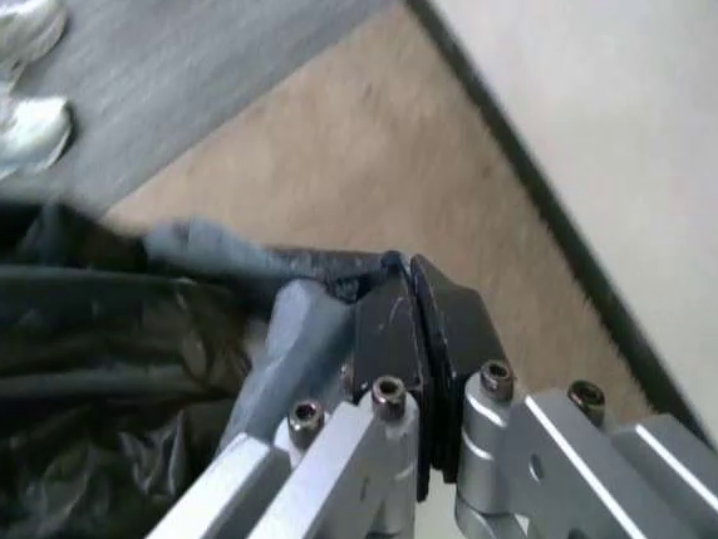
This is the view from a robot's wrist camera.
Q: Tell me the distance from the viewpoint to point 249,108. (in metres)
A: Around 0.754 m.
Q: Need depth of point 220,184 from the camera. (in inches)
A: Around 27.9 in.
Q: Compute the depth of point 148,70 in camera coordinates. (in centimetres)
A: Around 87.2 cm.
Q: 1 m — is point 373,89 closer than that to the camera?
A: Yes.
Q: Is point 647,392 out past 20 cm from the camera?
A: Yes.
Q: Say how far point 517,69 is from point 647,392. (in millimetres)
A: Around 305 mm.
